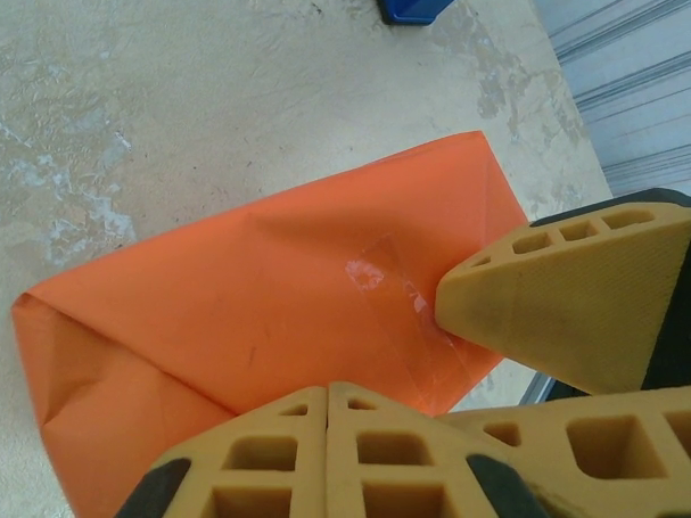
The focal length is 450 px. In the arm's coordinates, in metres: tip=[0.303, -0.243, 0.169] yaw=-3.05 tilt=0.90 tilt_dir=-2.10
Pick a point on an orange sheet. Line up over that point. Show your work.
Orange sheet: pixel (297, 289)
Where the gripper would land: (138, 369)
Gap right in the image ~ -0.004 m
Gap up in the image ~ 0.024 m
Image right, in the arm's axes = (cos(yaw), sin(yaw)) = (cos(-3.05), sin(-3.05)) = (-0.996, -0.091)
Image up, in the arm's axes = (-sin(yaw), cos(yaw)) = (0.091, -0.996)
Move = gap right * image right + gap up * image up = -0.004 * (-0.996, -0.091) + 0.024 * (0.091, -0.996) = (0.006, -0.024) m
Target = tip + move = (0.303, -0.243) + (0.006, -0.024) = (0.309, -0.267) m
Distance to move = sqrt(0.006**2 + (-0.024)**2) = 0.025 m
Lined up before the move (within 0.02 m)? 0.025 >= 0.02, so no
